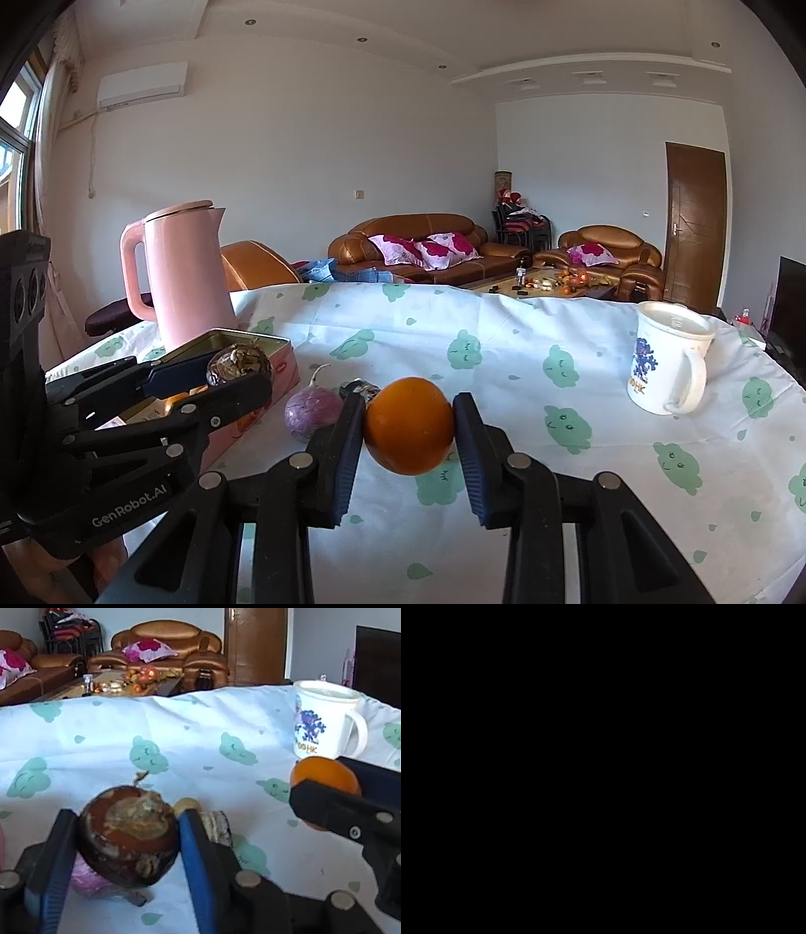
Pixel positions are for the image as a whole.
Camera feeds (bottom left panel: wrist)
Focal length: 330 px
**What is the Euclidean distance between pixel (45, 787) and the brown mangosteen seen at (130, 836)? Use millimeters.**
253

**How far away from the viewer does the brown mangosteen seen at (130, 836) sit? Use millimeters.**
105

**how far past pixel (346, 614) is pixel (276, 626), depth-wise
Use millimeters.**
1401

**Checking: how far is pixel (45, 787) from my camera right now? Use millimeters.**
316

